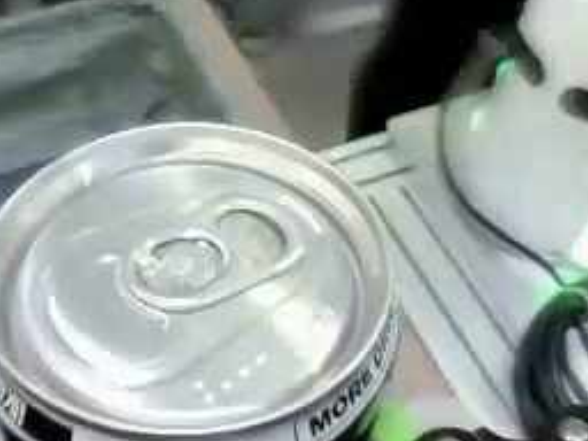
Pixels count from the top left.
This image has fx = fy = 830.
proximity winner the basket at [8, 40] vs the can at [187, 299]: can
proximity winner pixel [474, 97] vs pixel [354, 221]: pixel [354, 221]
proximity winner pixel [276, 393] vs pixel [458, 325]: pixel [276, 393]
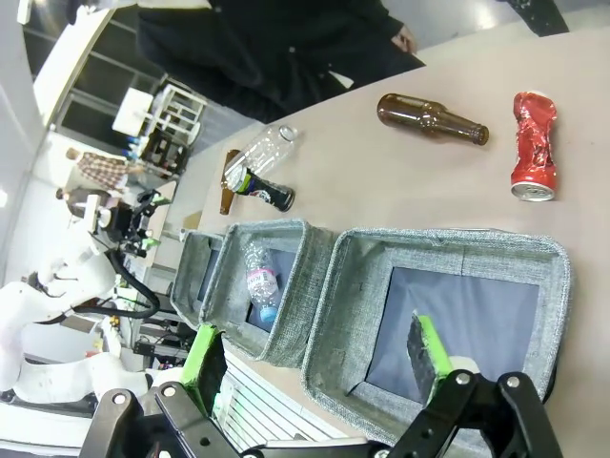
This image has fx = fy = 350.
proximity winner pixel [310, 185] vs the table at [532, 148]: table at [532, 148]
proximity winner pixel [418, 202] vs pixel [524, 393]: pixel [524, 393]
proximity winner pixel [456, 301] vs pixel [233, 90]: pixel [456, 301]
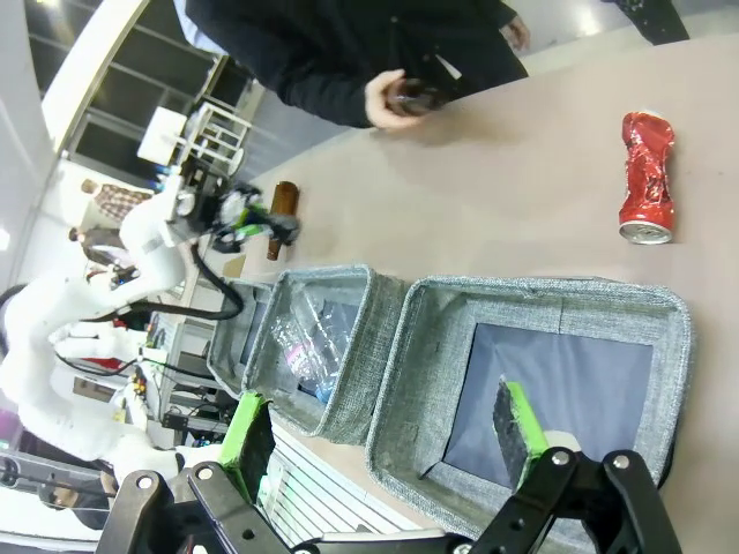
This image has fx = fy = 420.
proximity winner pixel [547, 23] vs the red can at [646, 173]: red can at [646, 173]
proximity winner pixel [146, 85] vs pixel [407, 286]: pixel [407, 286]
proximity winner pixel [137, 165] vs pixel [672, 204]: pixel [672, 204]
